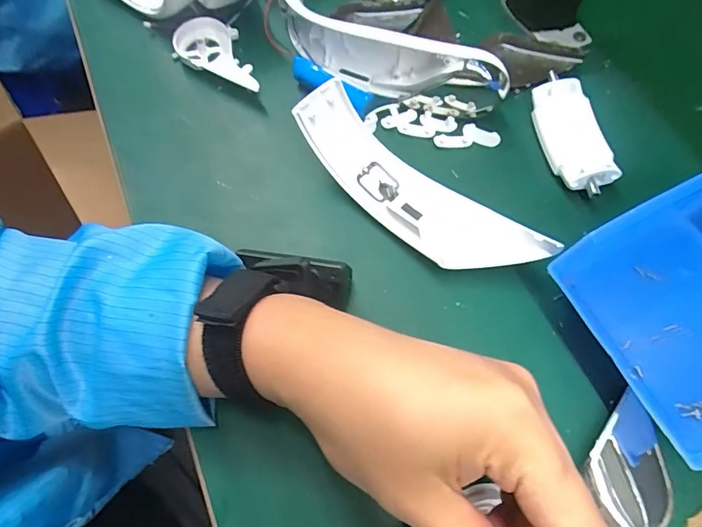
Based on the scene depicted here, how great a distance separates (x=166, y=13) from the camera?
0.363 meters

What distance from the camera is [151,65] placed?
1.203 feet

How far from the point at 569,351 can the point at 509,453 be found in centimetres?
15.0

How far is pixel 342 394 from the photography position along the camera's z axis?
17.0cm

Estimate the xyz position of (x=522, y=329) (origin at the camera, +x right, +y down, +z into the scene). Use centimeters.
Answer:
(10.6, 4.0, 27.7)

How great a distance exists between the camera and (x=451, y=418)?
0.510ft

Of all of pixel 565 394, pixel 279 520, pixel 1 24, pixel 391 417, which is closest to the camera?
pixel 391 417

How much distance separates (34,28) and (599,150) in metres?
0.942

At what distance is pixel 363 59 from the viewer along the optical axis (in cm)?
33.2

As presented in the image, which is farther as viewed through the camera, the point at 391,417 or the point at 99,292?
the point at 99,292

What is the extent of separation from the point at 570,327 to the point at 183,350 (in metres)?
0.224

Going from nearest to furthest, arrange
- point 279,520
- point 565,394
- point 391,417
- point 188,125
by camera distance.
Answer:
1. point 391,417
2. point 279,520
3. point 565,394
4. point 188,125

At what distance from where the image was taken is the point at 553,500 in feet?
0.461

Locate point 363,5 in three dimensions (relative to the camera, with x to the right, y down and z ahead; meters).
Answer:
(0.010, -0.210, 0.370)

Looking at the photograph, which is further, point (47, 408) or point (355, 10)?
point (355, 10)

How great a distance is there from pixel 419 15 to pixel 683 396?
1.094ft

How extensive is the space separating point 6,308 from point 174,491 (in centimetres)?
22.7

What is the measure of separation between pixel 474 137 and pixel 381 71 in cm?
8.5

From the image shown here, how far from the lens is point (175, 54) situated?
1.191 ft

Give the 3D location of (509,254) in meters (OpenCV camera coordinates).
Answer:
(0.096, -0.006, 0.273)

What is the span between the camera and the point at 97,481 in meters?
0.287

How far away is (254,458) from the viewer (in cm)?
25.3
